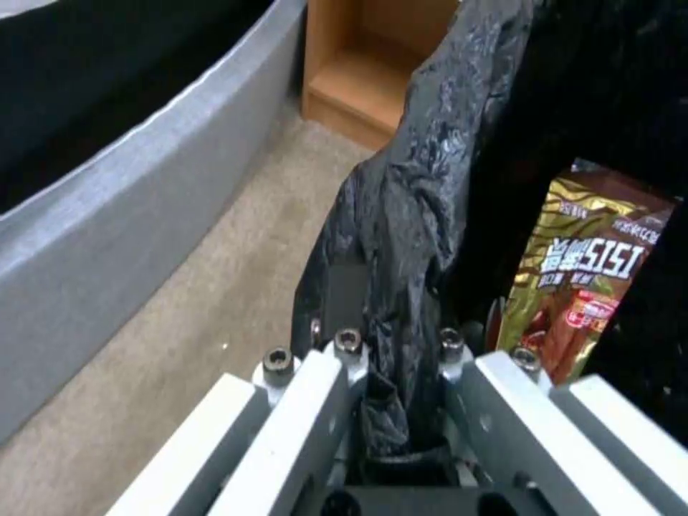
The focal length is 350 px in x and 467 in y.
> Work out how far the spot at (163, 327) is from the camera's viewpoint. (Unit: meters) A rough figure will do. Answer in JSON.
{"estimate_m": 0.50}
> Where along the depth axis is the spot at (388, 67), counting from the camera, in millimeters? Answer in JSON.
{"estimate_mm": 845}
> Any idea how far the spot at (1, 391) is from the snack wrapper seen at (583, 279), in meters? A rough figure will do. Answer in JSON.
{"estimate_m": 0.53}
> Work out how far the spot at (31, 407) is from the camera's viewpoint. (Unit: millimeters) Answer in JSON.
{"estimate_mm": 405}
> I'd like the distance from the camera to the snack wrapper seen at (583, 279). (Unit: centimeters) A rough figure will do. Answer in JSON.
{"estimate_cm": 19}
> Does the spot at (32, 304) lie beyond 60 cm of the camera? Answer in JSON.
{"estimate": false}
